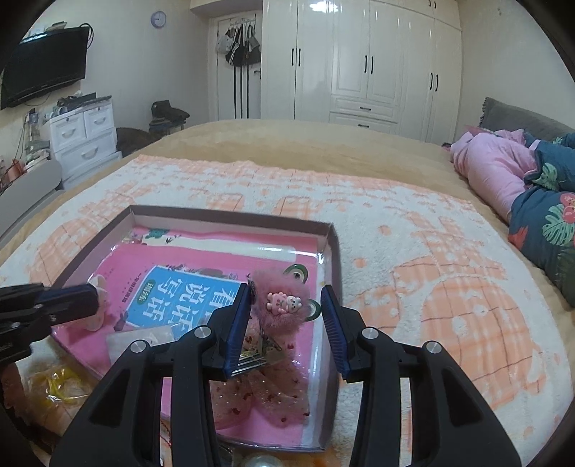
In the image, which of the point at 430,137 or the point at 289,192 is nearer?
the point at 289,192

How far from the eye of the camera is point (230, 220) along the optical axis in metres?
0.269

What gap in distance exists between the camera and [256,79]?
2.438 meters

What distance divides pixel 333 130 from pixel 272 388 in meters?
1.227

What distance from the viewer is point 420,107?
6.003 feet

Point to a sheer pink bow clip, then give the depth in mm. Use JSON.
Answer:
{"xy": [266, 399], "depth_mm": 112}

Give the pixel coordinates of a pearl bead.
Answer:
(261,462)

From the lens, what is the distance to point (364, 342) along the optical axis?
0.072 meters

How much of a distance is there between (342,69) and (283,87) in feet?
2.277

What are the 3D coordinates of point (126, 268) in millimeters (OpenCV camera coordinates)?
(-199, 40, 223)

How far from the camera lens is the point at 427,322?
17.6 centimetres

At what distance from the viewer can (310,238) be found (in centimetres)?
25.9

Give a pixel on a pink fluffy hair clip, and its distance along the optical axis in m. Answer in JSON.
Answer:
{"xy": [280, 298], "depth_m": 0.105}

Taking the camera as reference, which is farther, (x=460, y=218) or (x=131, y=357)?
(x=460, y=218)

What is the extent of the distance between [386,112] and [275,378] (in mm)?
2631

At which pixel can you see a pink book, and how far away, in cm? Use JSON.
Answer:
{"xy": [173, 287], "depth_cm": 20.6}

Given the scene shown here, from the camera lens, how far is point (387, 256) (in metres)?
0.254

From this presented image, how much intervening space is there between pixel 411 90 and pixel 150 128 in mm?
2822

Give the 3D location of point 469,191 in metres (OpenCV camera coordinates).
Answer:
(0.620, -0.151, 0.539)

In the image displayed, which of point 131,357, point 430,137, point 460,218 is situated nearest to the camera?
point 131,357

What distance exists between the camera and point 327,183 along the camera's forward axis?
1.410ft

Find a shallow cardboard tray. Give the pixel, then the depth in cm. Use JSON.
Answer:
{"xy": [334, 252], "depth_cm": 22.0}
